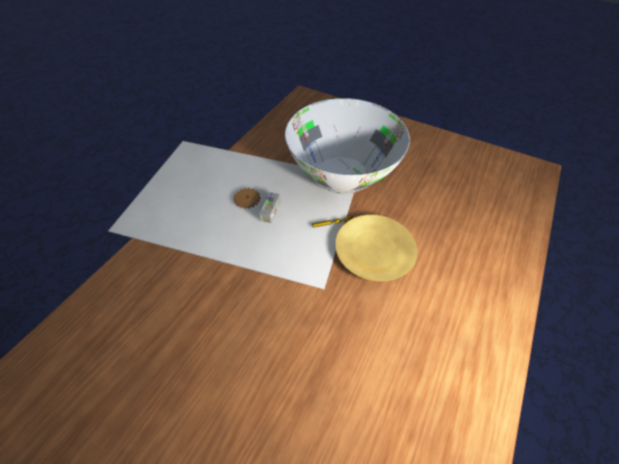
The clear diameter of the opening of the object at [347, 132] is 9.6 in.
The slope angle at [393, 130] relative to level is 67 degrees.
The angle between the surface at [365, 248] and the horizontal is 0 degrees.
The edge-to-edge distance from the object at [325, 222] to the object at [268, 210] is 3.1 in.
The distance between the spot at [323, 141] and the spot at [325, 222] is 8.6 in.
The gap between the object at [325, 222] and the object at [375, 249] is 0.4 in.
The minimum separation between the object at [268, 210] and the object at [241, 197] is 0.8 in.
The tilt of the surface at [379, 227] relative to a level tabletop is 22 degrees.
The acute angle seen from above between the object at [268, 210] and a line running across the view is 74 degrees.
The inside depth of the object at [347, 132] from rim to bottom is 4.3 in.
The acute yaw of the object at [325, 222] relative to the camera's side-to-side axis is 13 degrees.
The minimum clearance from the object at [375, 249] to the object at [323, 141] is 2.1 in.
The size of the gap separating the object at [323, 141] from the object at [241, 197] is 4.2 in.
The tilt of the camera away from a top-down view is 38 degrees.
